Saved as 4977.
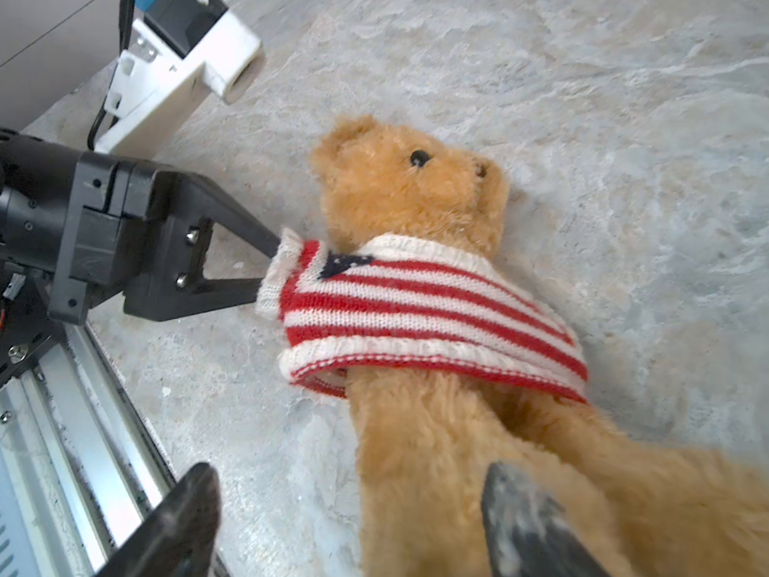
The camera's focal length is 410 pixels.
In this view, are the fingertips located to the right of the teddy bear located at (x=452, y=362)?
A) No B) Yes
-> A
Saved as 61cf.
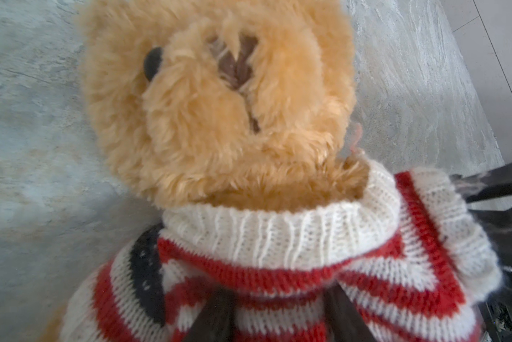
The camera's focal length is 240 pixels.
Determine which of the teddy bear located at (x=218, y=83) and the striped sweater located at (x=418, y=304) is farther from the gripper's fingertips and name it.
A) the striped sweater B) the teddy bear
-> B
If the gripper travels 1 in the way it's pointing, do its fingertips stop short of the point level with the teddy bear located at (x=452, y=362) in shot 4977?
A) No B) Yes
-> B
